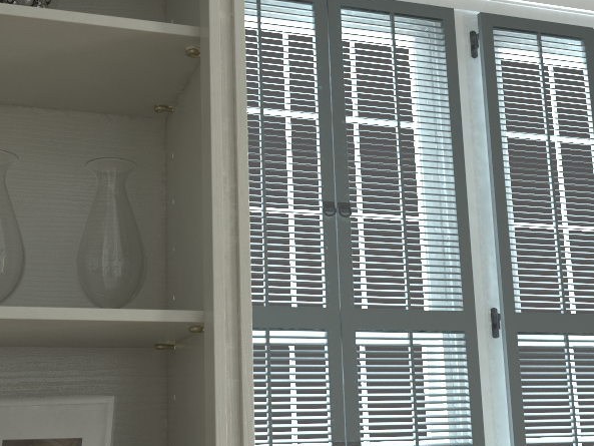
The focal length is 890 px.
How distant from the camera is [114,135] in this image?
154 centimetres

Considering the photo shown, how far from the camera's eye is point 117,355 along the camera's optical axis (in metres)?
1.45

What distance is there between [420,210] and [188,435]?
157 centimetres

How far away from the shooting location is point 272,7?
2725 millimetres

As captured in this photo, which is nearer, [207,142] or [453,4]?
[207,142]

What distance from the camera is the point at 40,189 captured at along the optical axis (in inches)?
57.9

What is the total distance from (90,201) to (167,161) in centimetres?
15

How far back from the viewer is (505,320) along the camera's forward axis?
8.73 ft

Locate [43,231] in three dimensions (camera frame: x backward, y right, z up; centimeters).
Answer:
(-146, -42, -1)

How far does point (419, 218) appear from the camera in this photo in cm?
265

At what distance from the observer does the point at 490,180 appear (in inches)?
109

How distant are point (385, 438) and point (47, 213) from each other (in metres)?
1.33

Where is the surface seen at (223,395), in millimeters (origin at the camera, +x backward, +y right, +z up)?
(-1109, -92, -217)

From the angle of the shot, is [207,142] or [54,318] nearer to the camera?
[54,318]

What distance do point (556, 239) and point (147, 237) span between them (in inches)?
65.4

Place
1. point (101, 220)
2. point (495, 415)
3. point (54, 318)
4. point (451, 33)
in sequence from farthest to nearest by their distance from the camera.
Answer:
point (451, 33) → point (495, 415) → point (101, 220) → point (54, 318)

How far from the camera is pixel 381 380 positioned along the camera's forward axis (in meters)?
2.48

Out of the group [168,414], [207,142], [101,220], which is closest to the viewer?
[207,142]

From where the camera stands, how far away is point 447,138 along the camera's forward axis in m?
2.81

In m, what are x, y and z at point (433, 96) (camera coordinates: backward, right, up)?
(-2.85, 0.43, 0.40)

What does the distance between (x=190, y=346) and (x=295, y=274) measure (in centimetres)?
114

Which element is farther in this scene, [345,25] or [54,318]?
[345,25]

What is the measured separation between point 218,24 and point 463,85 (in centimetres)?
177
